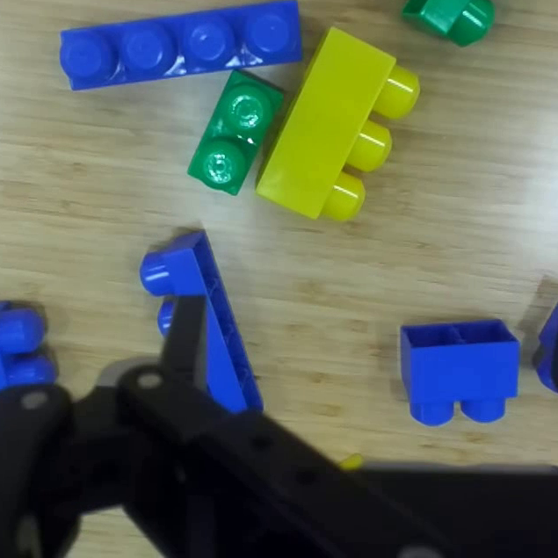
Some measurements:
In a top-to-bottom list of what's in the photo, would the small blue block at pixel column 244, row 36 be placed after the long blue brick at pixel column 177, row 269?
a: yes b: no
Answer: b: no
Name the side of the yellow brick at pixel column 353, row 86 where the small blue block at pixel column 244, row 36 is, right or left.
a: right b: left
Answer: b: left
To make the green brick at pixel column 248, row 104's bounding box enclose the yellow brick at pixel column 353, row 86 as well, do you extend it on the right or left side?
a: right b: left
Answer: a: right
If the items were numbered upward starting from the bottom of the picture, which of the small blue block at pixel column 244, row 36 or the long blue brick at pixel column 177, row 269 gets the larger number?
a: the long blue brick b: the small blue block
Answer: b: the small blue block
